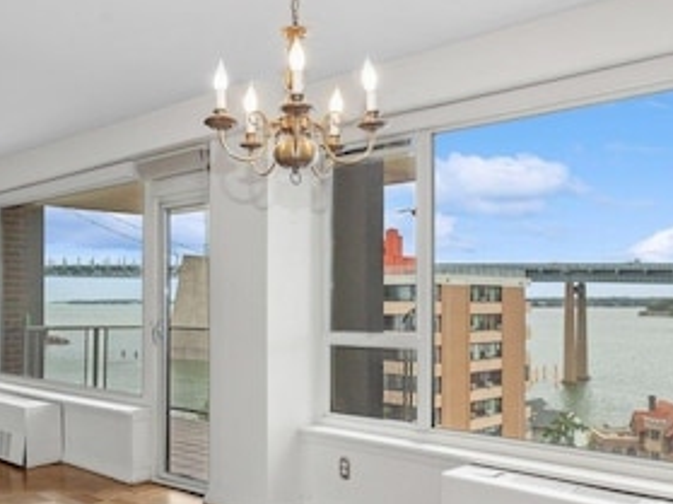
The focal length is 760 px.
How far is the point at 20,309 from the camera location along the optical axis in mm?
6643

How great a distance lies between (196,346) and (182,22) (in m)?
2.43

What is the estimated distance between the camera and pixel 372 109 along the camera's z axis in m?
2.18

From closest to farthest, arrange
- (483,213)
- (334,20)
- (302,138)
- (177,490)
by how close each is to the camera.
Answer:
(302,138)
(334,20)
(483,213)
(177,490)

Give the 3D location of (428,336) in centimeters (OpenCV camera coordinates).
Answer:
(47, 46, 416)

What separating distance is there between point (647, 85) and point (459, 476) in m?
1.86

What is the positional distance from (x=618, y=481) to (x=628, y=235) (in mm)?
1070

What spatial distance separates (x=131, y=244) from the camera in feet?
18.4

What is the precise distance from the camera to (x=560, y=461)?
3.63 meters

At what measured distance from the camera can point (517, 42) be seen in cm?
363

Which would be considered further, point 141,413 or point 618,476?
point 141,413

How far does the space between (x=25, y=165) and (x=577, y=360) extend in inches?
181

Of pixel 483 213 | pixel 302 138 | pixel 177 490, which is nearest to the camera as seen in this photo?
pixel 302 138

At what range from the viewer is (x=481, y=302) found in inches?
159

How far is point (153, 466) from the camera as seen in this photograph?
5.17 m

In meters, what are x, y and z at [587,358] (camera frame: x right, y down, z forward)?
(1.13, 0.50, 3.67)

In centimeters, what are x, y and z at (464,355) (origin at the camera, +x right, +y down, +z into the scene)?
(64, 55, 407)

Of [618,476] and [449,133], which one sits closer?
[618,476]

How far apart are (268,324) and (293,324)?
20 centimetres

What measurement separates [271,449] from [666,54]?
272 centimetres

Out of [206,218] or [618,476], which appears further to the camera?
[206,218]

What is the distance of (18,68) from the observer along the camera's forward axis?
3.90 m

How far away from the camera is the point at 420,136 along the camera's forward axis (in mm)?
4196
